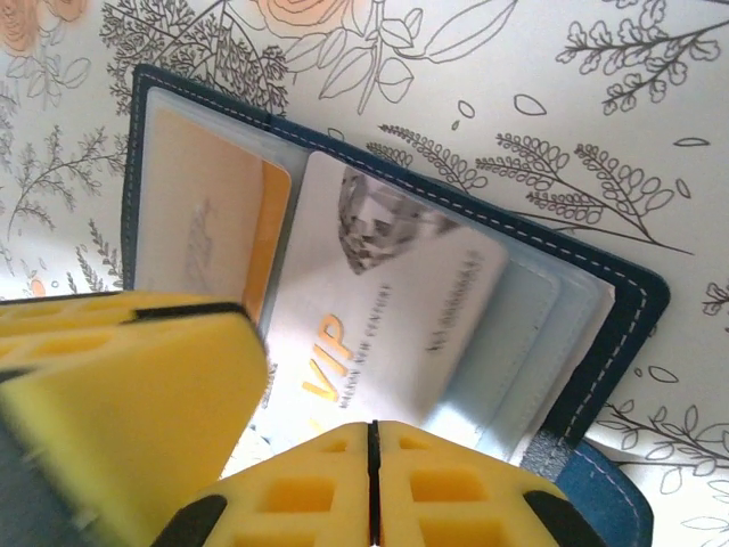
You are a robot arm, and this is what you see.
If your gaze crosses the photo side to side and lands on the white-grey VIP credit card seen at (399, 296) later than the tan-orange credit card seen at (206, 222), which edge is it heading toward, right or left?
=> right
Should someone push the tan-orange credit card seen at (206, 222) rightward, as the camera sees it, to bring it within the gripper's reach?
=> yes
